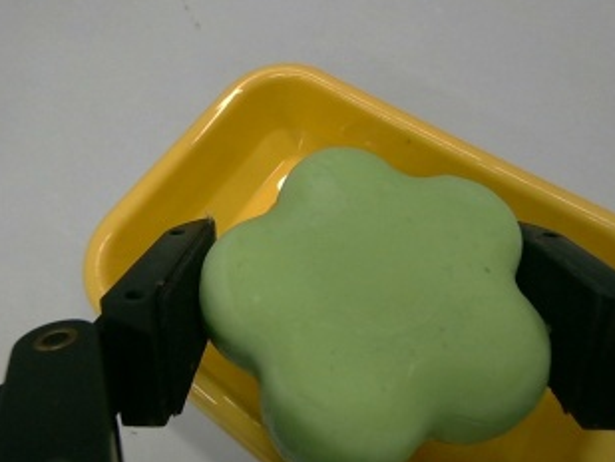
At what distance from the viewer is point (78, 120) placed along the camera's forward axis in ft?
0.60

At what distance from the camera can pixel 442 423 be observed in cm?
6.6

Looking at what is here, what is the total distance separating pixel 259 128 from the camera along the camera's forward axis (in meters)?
0.14

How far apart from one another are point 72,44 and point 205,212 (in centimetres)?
12.7

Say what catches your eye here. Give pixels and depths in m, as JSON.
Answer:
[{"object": "yellow dish", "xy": [198, 182], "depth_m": 0.132}]

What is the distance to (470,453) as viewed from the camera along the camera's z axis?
0.11m

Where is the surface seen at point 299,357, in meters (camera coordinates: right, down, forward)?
(-0.001, 0.019, 0.065)

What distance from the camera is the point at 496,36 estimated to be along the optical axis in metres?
0.18

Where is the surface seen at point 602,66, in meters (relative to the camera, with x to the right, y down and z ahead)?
(0.114, -0.064, 0.164)

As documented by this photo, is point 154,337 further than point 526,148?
No

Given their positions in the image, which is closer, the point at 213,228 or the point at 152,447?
the point at 213,228

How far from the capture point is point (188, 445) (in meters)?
0.12

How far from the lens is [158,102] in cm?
18.1

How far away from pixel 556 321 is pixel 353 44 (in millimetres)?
146

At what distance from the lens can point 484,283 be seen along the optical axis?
0.07 meters

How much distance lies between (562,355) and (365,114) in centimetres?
8.0

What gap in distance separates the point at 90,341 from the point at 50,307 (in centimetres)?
10.2

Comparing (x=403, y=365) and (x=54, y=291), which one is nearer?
(x=403, y=365)
